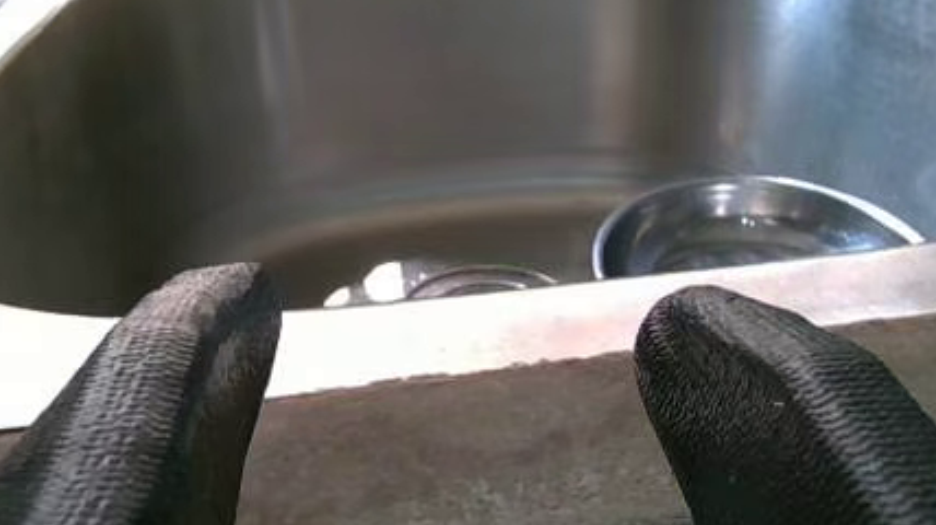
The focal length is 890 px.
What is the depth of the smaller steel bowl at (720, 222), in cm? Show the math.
Actual span ≈ 14.6 cm
Opposite edges: (598, 236), (870, 205)
Span in the image = √((870 − 598)² + (236 − 205)²) = 274 px
Distance = focal length × actual span ÷ span in the image = 890 × 14.6 ÷ 274 = 47.4 cm
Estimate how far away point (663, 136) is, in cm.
59.2
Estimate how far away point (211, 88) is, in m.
0.54
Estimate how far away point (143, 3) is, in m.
0.49
